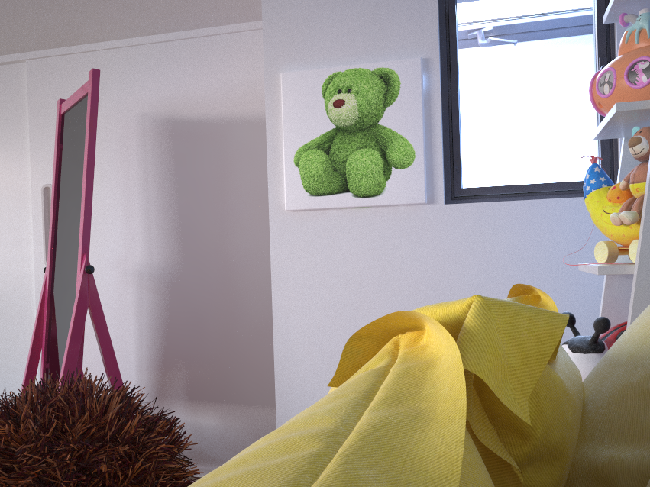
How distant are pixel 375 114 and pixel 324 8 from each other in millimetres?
385

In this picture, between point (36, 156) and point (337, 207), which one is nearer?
point (337, 207)

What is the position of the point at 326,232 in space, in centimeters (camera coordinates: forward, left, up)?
(215, 0, 3)

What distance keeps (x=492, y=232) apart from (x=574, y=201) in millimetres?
245

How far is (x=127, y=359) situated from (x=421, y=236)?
1.38 m

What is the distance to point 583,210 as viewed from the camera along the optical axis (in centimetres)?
196

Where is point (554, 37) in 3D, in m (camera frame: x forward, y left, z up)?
(2.04, -0.68, 0.61)

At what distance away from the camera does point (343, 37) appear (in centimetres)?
214

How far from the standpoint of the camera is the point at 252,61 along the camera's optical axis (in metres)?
2.61

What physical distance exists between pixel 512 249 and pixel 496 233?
0.06 m

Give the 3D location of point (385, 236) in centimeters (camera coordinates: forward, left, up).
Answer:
(210, -19, 2)

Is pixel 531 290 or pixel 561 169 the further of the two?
pixel 561 169

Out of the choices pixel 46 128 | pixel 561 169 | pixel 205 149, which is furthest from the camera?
pixel 46 128

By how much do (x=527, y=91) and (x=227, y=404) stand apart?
157cm

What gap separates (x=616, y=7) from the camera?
1.50 metres

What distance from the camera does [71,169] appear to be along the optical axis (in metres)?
2.36

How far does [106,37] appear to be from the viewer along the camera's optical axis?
2.73 m

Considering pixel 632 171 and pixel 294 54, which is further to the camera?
pixel 294 54

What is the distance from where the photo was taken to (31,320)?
288 centimetres

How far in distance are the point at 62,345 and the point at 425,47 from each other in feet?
5.07

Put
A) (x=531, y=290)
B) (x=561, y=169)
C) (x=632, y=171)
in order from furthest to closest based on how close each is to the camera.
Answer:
(x=561, y=169) → (x=632, y=171) → (x=531, y=290)

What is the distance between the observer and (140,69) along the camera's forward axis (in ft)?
8.97

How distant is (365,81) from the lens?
6.92 ft
